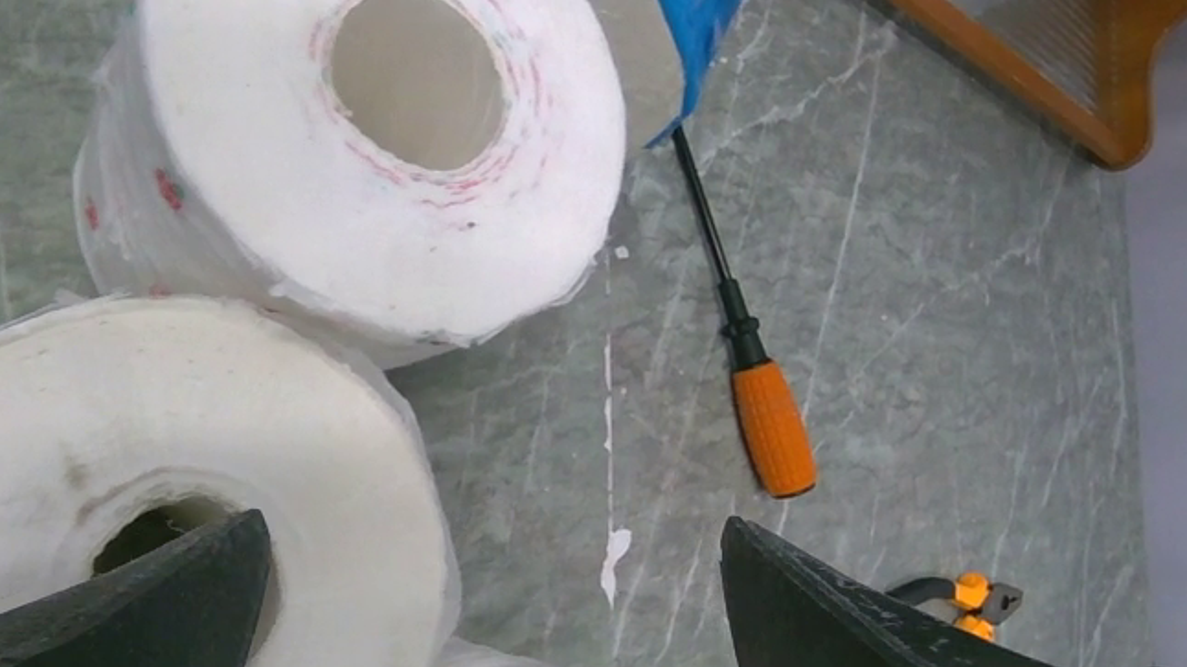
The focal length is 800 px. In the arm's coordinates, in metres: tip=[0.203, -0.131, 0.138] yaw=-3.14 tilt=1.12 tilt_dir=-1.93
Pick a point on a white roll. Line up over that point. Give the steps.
White roll: pixel (127, 410)
Spot straight below the gripper: (418, 530)
Offset right in the image ≈ -0.059 m
Offset up in the image ≈ 0.020 m
Image right, in the arm's axes = (cos(yaw), sin(yaw)) = (cos(-3.14), sin(-3.14)) = (-1.000, -0.002)
Image up, in the arm's axes = (-sin(yaw), cos(yaw)) = (0.002, -1.000)
Move = offset right * image right + offset up * image up = -0.059 * (-1.000, -0.002) + 0.020 * (0.002, -1.000) = (0.059, -0.020) m
Goal = tip + move = (0.203, -0.131) + (0.059, -0.020) = (0.262, -0.151) m
Distance to move = sqrt(0.059^2 + (-0.020)^2) = 0.062 m
Lined up before moving (within 0.02 m)? 0.062 >= 0.02, so no
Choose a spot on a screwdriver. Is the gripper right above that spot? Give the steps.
Screwdriver: pixel (761, 392)
Spot straight below the gripper: (418, 530)
Offset right in the image ≈ 0.219 m
Offset up in the image ≈ 0.065 m
Image right, in the arm's axes = (cos(yaw), sin(yaw)) = (cos(-3.14), sin(-3.14)) = (-1.000, -0.002)
Image up, in the arm's axes = (-sin(yaw), cos(yaw)) = (0.002, -1.000)
Move = offset right * image right + offset up * image up = 0.219 * (-1.000, -0.002) + 0.065 * (0.002, -1.000) = (-0.219, -0.065) m
Goal = tip + move = (0.203, -0.131) + (-0.219, -0.065) = (-0.016, -0.196) m
Distance to move = sqrt((-0.219)^2 + (-0.065)^2) = 0.228 m
Lined up (within 0.02 m)? 0.228 >= 0.02, so no
